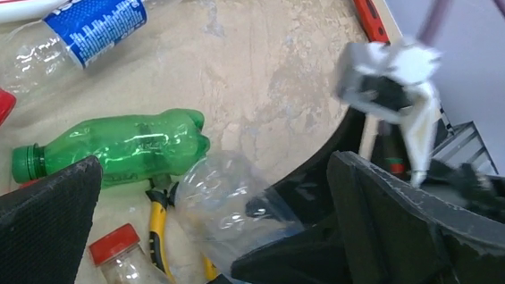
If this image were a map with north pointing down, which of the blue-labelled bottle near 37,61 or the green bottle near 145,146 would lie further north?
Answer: the green bottle
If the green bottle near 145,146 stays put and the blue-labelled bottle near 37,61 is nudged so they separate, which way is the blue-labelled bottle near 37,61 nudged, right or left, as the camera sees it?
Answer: left
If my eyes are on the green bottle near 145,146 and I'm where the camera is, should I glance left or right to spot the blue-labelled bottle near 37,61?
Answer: left
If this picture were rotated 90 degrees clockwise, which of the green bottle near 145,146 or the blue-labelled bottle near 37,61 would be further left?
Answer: the green bottle
